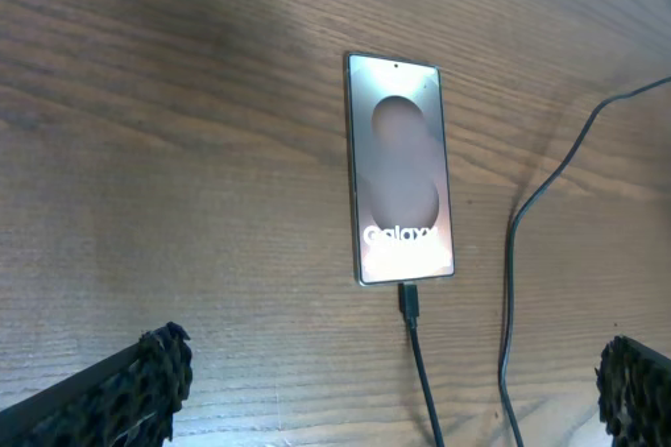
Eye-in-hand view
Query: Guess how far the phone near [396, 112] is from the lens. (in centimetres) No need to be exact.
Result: 31 centimetres, roughly.
